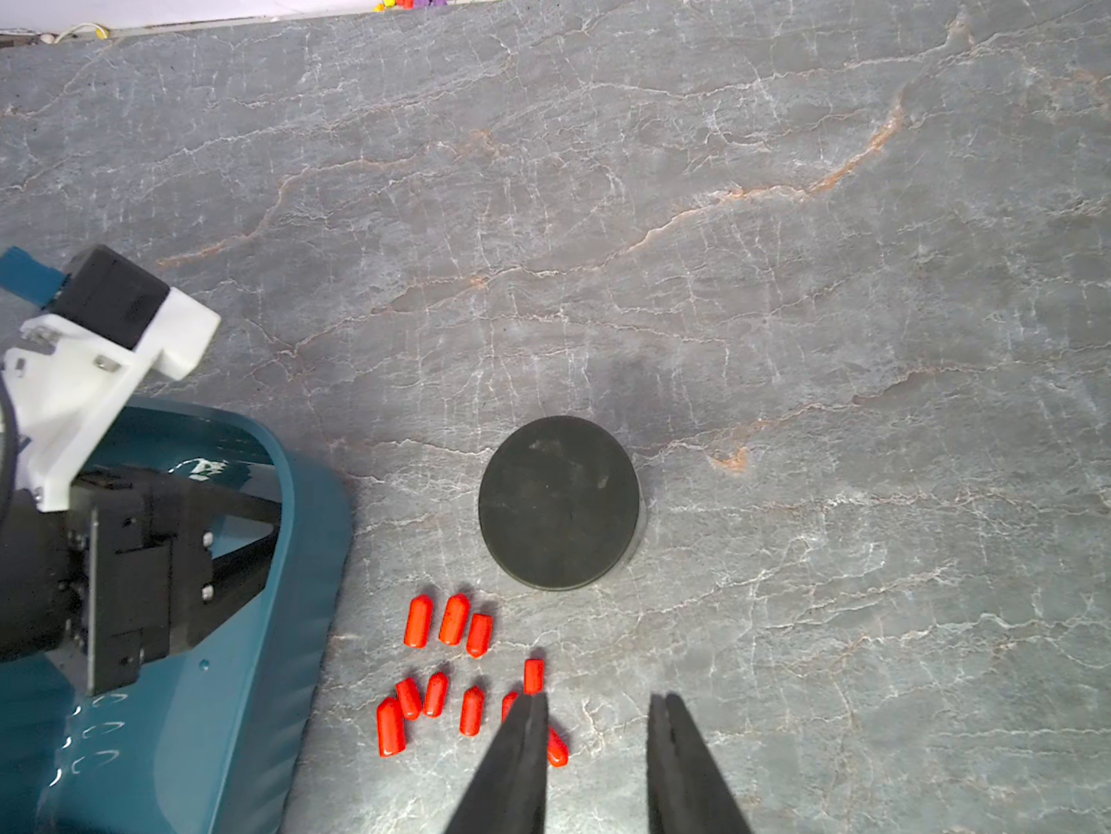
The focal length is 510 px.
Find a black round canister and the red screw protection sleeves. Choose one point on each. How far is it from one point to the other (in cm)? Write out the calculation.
Black round canister: pixel (558, 512), depth ≈ 21.0 cm
Red screw protection sleeves: pixel (472, 713), depth ≈ 24.7 cm
Gap across the image ≈ 10.6 cm
Depth gap = 24.7 − 21.0 = 3.7 cm
Straight-line distance = √(gap across the image² + depth gap²) = √(10.6² + 3.7²) = 11.2 cm
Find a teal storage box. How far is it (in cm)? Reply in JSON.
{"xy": [180, 783], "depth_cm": 26.4}
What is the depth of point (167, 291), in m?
0.188
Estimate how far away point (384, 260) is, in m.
0.323
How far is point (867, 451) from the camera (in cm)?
25.5
